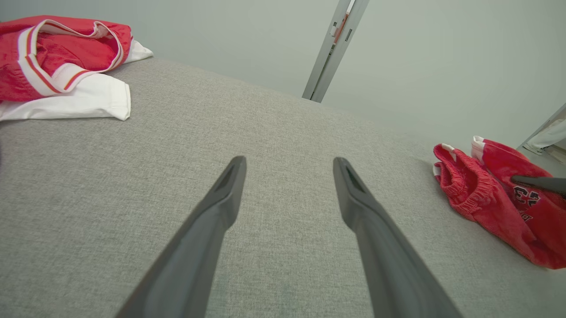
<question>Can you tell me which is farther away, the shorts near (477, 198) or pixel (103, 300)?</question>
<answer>The shorts near (477, 198)</answer>
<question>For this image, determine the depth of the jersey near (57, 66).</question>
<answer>~23.3cm</answer>
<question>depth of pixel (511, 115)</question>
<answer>~83.5cm</answer>
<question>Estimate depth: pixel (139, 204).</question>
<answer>~17.2cm</answer>
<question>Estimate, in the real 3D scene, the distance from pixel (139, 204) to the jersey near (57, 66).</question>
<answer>~20.9cm</answer>
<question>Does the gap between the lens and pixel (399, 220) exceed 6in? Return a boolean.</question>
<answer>True</answer>
